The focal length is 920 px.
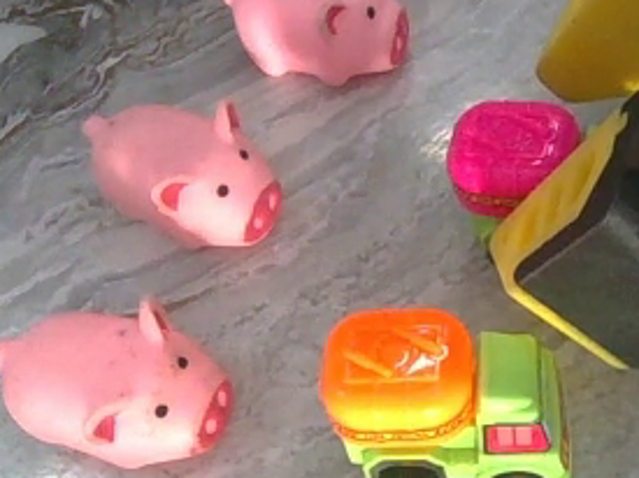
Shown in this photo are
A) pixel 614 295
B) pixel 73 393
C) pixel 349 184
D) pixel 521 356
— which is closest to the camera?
pixel 614 295

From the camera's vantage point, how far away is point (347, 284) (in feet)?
0.743

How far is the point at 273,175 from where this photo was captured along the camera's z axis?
23.4 cm

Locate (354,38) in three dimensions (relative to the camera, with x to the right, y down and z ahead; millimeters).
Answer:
(10, -53, 244)

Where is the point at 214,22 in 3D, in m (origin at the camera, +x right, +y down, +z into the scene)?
(-0.030, -0.065, 0.283)

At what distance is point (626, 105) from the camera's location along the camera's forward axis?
0.485 ft

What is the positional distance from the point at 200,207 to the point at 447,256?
0.197 feet

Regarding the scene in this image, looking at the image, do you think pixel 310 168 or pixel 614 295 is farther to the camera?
pixel 310 168

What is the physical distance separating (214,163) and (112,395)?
60 mm

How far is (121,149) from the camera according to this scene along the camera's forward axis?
0.229m

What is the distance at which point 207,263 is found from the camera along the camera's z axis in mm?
238

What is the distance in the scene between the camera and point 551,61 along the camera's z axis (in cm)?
22.2

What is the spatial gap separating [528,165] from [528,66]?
0.216ft

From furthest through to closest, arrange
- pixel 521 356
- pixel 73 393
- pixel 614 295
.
pixel 73 393
pixel 521 356
pixel 614 295

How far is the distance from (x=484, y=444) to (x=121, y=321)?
83mm

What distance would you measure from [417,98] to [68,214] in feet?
0.322

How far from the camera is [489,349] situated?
0.178 m

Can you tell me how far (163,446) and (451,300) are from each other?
0.240 ft

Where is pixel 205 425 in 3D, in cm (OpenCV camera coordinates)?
(-2.4, 4.0, 20.1)

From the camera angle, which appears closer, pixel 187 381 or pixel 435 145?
pixel 187 381

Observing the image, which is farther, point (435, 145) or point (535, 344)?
point (435, 145)

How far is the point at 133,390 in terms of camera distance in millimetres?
194

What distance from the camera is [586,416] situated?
0.196 m
